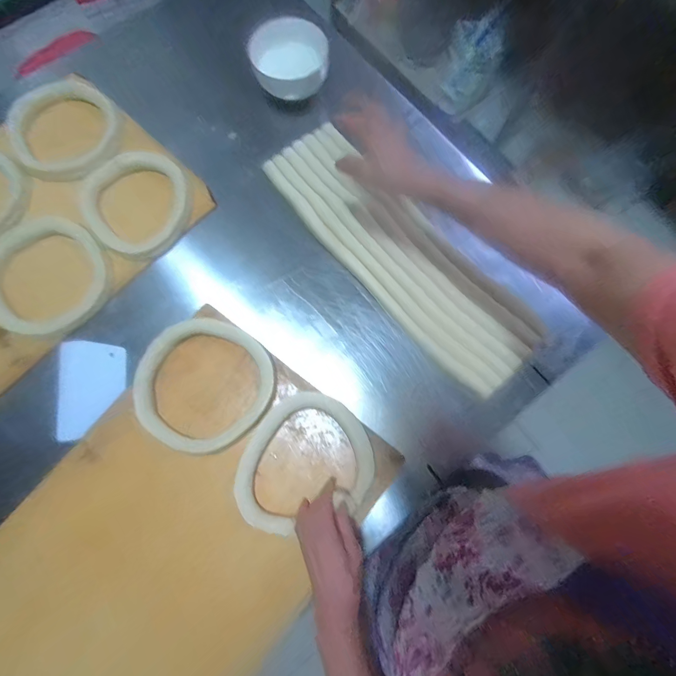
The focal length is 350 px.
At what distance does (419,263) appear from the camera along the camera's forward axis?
2.041ft

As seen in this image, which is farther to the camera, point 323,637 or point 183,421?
point 183,421

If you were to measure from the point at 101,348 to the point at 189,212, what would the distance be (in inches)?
11.54

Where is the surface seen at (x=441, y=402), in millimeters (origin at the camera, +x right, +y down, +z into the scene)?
(173, 108, 583)

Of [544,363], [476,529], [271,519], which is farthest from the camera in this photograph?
[544,363]

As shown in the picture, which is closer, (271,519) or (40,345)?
(271,519)

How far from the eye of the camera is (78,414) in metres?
0.585

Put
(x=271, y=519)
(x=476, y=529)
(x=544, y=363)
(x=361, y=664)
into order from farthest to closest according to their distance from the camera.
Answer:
(x=544, y=363), (x=271, y=519), (x=361, y=664), (x=476, y=529)

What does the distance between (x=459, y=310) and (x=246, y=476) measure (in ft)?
1.445

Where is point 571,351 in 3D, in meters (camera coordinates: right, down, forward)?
(0.412, 0.023, 0.616)

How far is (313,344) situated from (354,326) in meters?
0.078

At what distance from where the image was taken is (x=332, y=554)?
1.420 ft

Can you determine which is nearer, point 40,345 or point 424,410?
point 424,410

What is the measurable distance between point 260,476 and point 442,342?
366 millimetres

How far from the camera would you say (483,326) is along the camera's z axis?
589 millimetres

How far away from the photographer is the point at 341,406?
557mm

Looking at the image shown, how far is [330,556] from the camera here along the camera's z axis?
1.417ft

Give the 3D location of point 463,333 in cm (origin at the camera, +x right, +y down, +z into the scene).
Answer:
(20.9, -0.8, 58.6)

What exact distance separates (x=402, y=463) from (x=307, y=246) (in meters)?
0.418

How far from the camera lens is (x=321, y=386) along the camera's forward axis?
0.564 metres

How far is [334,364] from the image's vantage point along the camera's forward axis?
58.4 centimetres

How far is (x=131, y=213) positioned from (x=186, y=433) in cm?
40.5

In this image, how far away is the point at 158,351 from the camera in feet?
1.876
